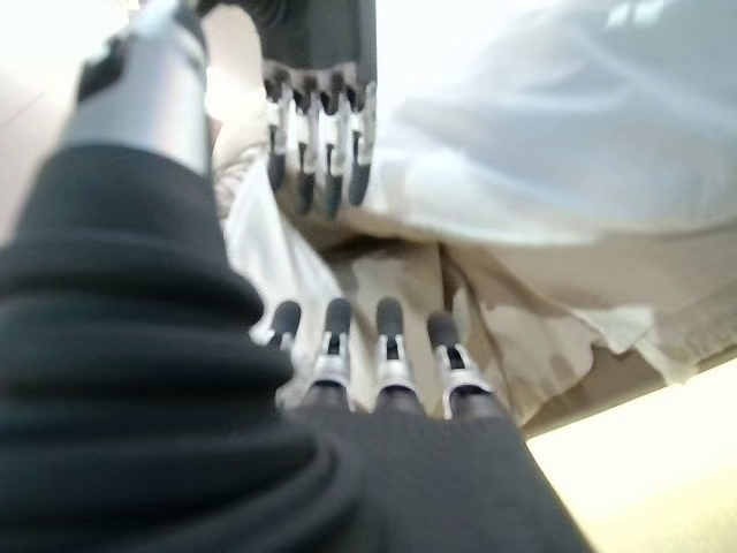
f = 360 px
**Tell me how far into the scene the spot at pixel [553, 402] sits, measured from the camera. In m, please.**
The camera is 0.432m from the spot at pixel [553, 402].

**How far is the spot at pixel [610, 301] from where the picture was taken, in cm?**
That's 34.7cm.

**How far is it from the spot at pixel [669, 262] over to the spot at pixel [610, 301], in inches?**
Best guess: 2.2in.

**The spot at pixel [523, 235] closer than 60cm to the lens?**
Yes

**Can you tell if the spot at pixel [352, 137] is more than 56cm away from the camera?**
No

